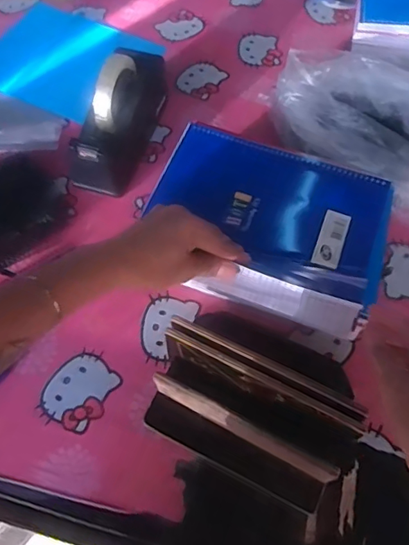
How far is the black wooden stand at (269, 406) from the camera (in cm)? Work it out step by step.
Edge pixels: (156, 374), (350, 471)
True size ≈ 21.6 cm
Size in pixels = √((350 - 156)² + (471 - 374)²) = 217 px
Focal length ≈ 510 px
Depth = focal length × true size / size in pixels = 510 × 21.6 / 217 = 50.8 cm
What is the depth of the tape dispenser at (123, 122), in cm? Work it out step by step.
Edge pixels: (146, 53), (90, 191)
True size ≈ 21.2 cm
Size in pixels = √((146 - 90)² + (191 - 53)²) = 149 px
Depth = focal length × true size / size in pixels = 510 × 21.2 / 149 = 72.6 cm
